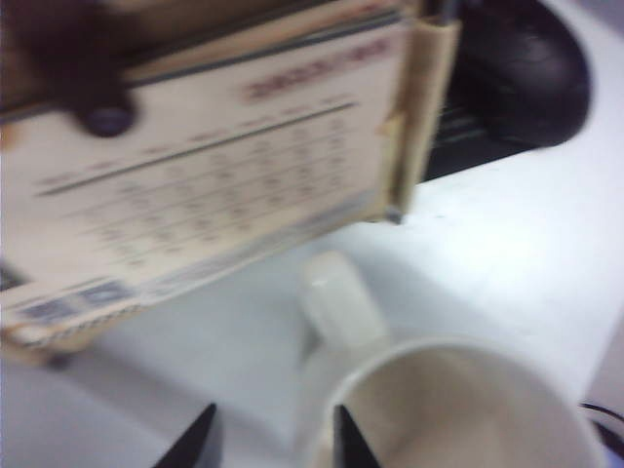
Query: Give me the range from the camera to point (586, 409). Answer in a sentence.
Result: The distance from the camera to point (586, 409) is 240 millimetres.
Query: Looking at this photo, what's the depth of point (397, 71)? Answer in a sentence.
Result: From where the picture was taken, point (397, 71) is about 139 millimetres away.
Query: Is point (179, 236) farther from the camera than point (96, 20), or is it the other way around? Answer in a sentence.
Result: Seen from the camera, of point (179, 236) and point (96, 20) the further one is point (179, 236).
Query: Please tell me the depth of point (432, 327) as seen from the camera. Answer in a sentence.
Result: Relative to the camera, point (432, 327) sits at a depth of 238 millimetres.
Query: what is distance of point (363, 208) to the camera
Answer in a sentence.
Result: From the viewpoint of this photo, point (363, 208) is 208 millimetres away.
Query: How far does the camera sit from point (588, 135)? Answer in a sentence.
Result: In camera coordinates, point (588, 135) has a depth of 263 millimetres.
